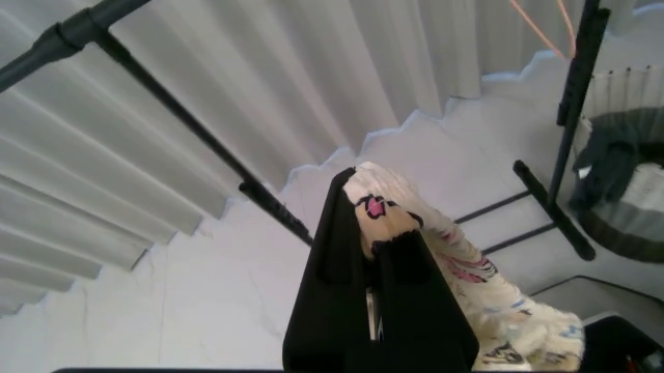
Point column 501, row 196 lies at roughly 124 centimeters from the camera.
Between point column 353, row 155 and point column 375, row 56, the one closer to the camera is point column 375, row 56.
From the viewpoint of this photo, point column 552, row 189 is 103 centimeters away.
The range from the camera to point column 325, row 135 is 154 centimeters.
